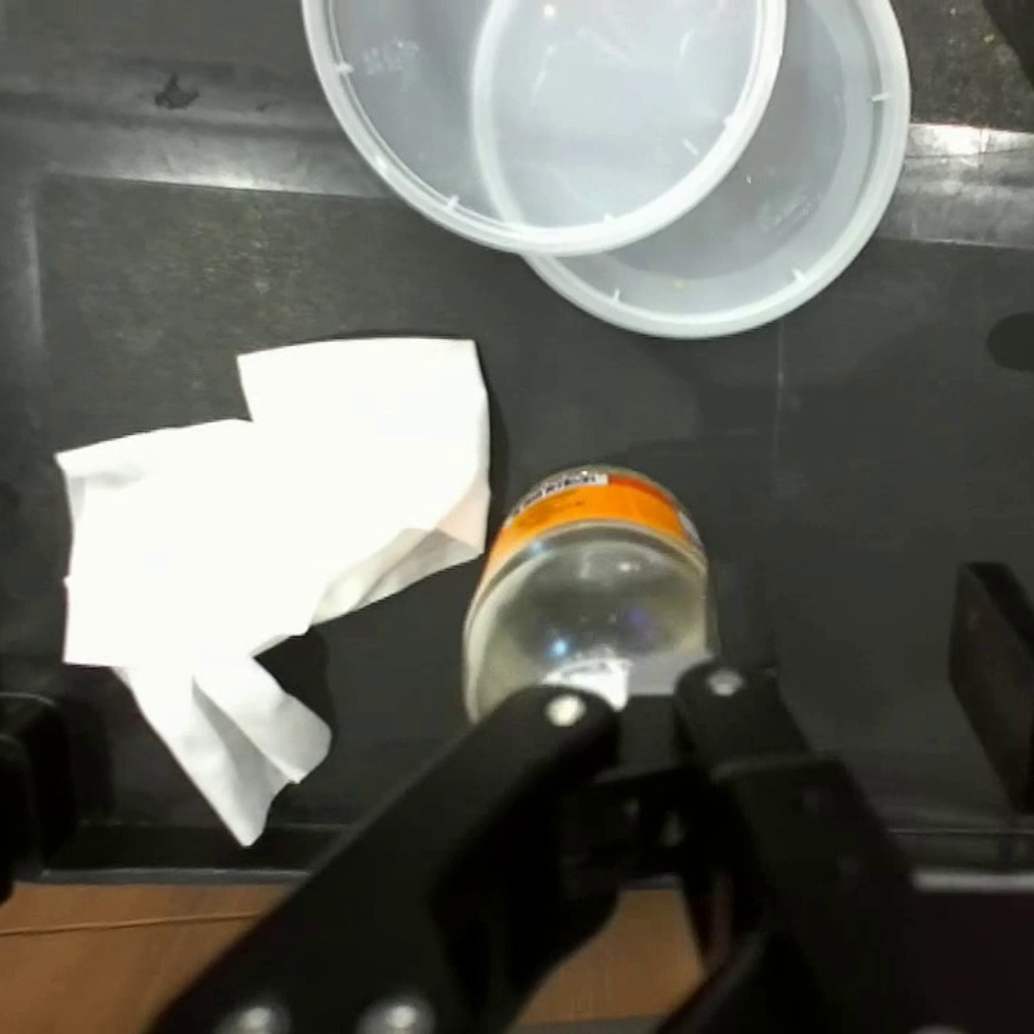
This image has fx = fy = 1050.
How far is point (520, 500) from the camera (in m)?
0.302
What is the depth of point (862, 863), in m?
0.088
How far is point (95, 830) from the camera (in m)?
0.323
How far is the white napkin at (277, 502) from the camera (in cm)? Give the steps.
Physical span ≈ 12.9 cm
Edges: (126, 684), (414, 339)
Span in the image = √((414 - 126)² + (684 - 339)²) = 449 px
Distance from the camera = focal length · physical span / span in the image = 1050 · 12.9 / 449 = 30.2 cm
